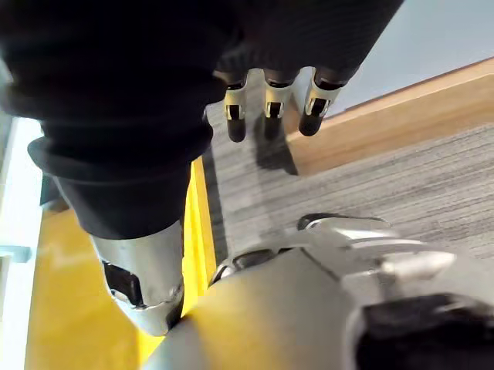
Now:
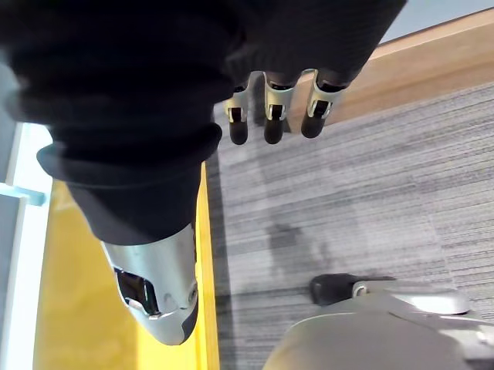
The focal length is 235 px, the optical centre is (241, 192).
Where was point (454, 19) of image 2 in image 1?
[474, 63]
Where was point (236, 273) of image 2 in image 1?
hidden
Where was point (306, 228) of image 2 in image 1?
hidden
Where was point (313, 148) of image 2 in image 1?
[324, 192]
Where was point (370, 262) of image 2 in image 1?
hidden
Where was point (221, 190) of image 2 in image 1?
[226, 240]
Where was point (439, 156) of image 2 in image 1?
[463, 198]
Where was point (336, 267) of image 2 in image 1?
hidden
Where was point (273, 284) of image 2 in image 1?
hidden
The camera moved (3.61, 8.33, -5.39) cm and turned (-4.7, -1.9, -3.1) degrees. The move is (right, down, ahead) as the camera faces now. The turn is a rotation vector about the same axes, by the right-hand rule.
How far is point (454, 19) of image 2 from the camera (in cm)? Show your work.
In image 1: (474, 63)
Lens distortion: small
With the camera's turn undone = (474, 63) rotated by (4.7, 1.9, 3.1) degrees = (510, 46)
Parallax in x = 510 − 454 = 56 px
Pixels from centre = 510 − 241 = 269 px
Depth = (focal length × move right − pixels from centre × move ahead) / parallax = (235 × 3.61 − 269 × (-5.39)) / 56 = (848.35 − (-1449.91)) / 56 = 2298.26 / 56 = 41.0 cm
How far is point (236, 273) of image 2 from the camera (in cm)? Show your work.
In image 1: hidden, so can't triangulate
Depth by eye ≈ 63.3 cm
